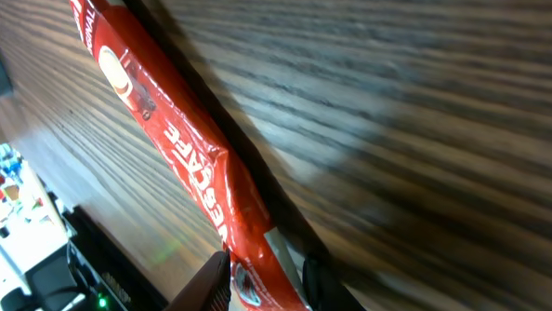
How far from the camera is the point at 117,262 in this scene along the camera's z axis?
29.3 cm

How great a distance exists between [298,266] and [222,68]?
6.9 centimetres

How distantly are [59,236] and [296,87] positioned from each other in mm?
2481

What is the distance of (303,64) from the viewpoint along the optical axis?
2.63 inches

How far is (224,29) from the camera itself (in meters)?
0.078

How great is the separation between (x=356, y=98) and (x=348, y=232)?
1.47 inches

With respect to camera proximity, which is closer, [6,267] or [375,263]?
[375,263]

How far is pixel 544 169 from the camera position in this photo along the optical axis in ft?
0.156

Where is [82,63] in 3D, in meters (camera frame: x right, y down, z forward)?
(-0.100, -0.047, 0.151)

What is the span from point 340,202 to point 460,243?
0.027 metres

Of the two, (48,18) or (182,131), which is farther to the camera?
(48,18)

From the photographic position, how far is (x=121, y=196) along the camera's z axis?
0.212 m

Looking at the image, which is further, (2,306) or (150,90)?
(2,306)

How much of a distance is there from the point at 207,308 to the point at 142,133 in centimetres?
9.9

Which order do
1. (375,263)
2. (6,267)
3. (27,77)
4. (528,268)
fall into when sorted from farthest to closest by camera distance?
(6,267), (27,77), (375,263), (528,268)

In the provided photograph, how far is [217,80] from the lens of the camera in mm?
88

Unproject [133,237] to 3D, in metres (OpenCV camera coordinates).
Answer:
(-0.117, 0.068, 0.243)

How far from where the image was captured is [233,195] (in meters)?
0.088

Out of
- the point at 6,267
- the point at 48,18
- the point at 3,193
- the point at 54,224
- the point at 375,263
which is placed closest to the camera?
the point at 375,263

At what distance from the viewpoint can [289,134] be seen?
0.079 metres

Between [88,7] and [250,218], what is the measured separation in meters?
0.081

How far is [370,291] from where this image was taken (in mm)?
86

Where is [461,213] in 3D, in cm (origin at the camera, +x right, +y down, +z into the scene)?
(3.6, 1.1, 5.9)
